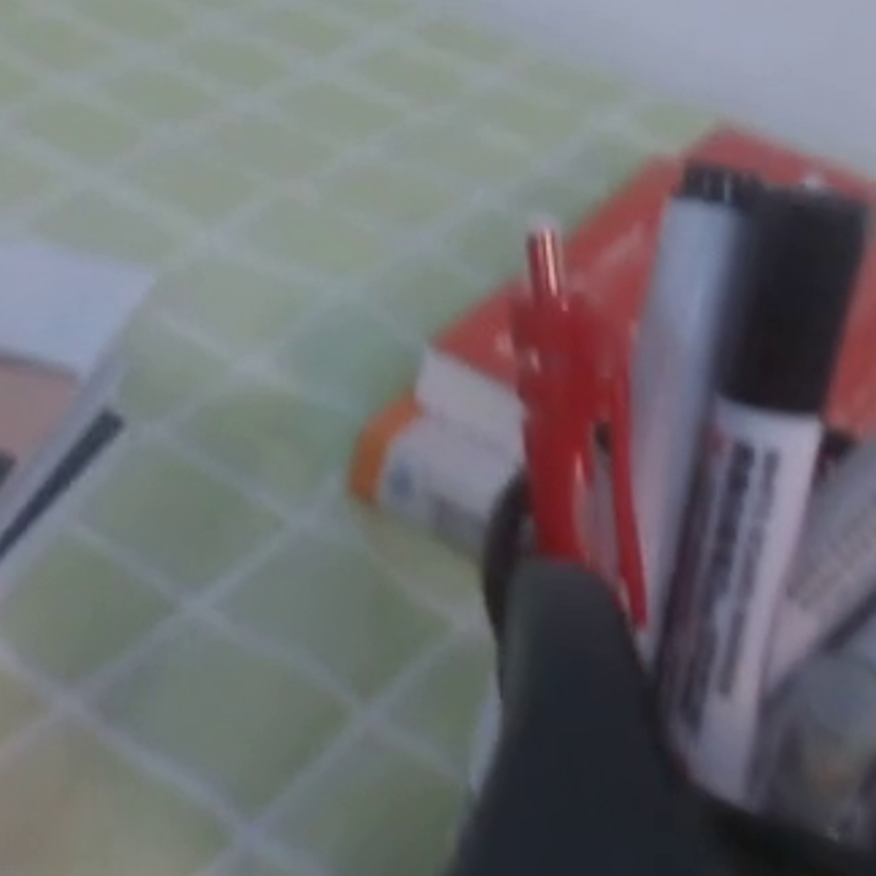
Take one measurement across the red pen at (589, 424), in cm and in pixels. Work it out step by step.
Real size ≈ 1.6 cm
Edge pixels: (522, 430), (629, 422)
Size in pixels = √((629 - 522)² + (430 - 422)²) = 107 px
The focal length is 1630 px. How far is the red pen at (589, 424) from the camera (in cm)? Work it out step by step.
Depth = focal length × real size / size in pixels = 1630 × 1.6 / 107 = 24.4 cm
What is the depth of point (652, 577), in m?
0.25
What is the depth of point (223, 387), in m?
0.44
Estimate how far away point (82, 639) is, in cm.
35.8
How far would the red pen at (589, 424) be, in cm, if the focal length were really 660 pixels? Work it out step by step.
Depth = focal length × real size / size in pixels = 660 × 1.6 / 107 = 9.9 cm
